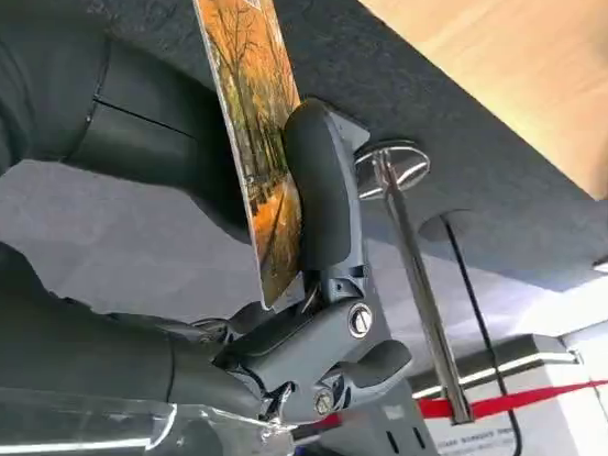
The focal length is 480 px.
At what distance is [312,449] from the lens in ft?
3.396

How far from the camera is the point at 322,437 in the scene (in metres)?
1.051

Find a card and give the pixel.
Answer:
(261, 124)

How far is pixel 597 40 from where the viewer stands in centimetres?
31.6

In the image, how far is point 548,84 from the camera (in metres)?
0.342

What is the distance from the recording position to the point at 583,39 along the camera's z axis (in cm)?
31.3

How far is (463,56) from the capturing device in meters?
0.306

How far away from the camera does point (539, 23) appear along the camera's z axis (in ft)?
0.965
